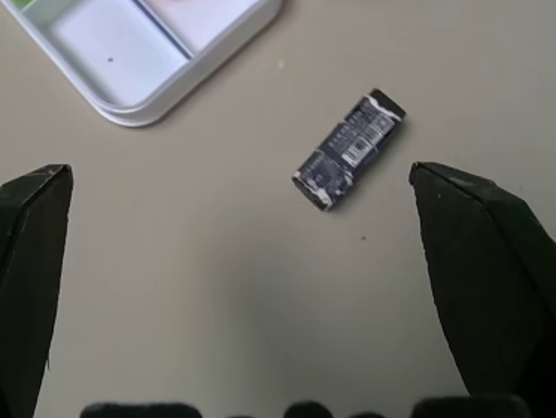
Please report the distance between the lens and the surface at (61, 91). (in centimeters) 21.5 cm
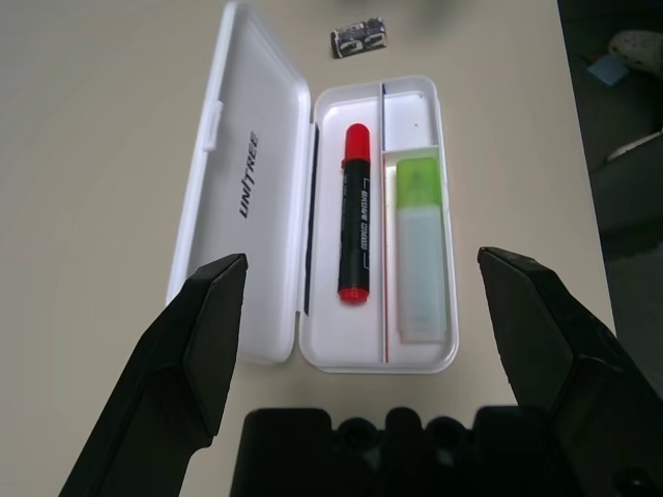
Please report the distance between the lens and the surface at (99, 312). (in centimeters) 27.7 cm
